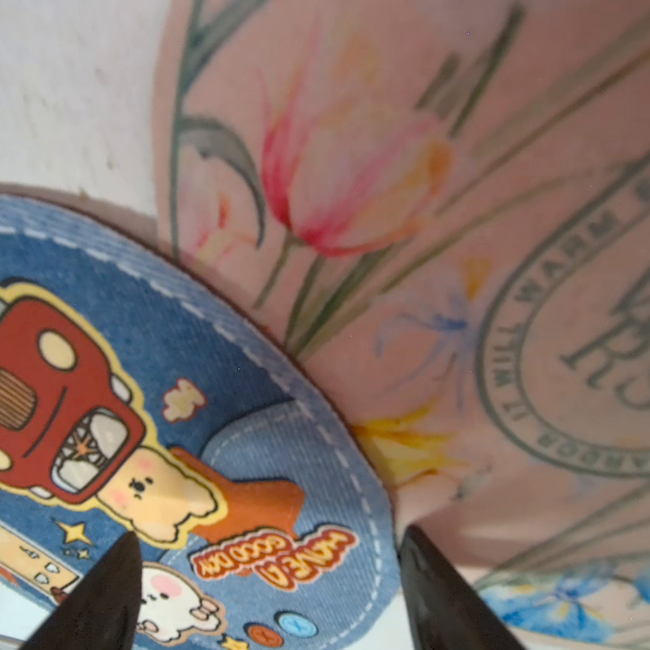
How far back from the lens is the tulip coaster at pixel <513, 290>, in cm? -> About 6.4cm.
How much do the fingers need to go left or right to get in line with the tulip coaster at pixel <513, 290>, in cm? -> Estimate: 3.9cm right.
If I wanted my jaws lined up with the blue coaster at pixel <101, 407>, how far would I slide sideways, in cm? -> Probably 4.7cm left.
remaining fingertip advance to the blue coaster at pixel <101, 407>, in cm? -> 1.9cm more.
